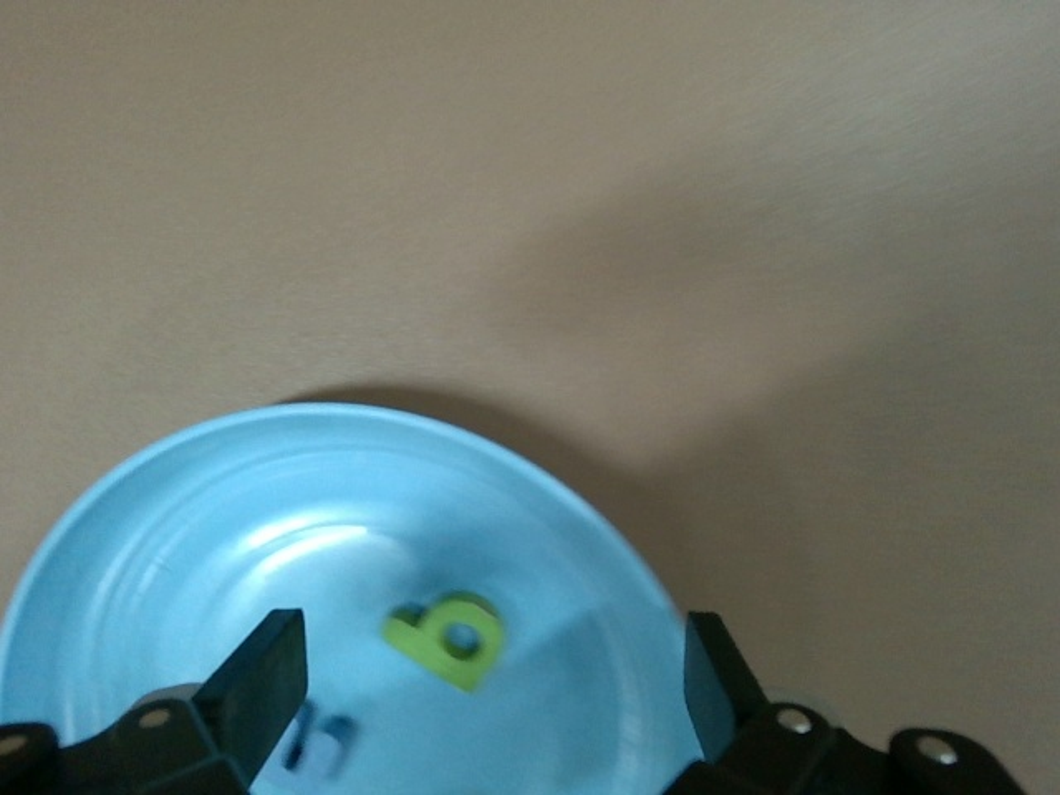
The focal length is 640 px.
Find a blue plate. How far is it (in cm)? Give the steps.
Position in the image: (348, 514)
Edges: (14, 599), (668, 599)
Size in pixels = 668 - 14 = 654 px
Physical size ≈ 17.4 cm
Distance = focal length * physical size / size in pixels = 640 * 17.4 / 654 = 17.0 cm
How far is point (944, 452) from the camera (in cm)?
17.5
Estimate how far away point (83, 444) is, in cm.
19.5
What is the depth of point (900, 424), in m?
0.175
